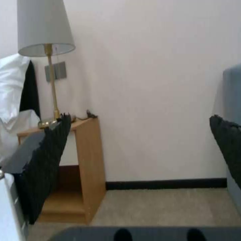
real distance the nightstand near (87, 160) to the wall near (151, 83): 56 centimetres
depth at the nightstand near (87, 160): 99 centimetres
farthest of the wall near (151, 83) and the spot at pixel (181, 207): the wall near (151, 83)
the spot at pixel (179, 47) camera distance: 101 centimetres
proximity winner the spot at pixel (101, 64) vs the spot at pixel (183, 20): the spot at pixel (183, 20)
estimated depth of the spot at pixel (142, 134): 113 centimetres
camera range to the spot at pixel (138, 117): 113 centimetres
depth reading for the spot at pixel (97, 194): 108 centimetres
